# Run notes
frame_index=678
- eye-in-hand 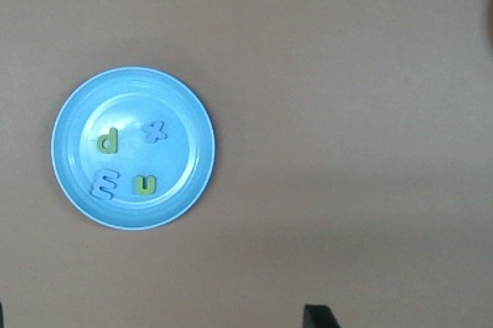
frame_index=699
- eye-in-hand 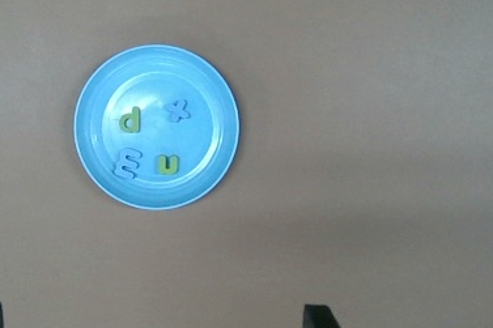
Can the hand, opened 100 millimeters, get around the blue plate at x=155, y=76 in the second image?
no
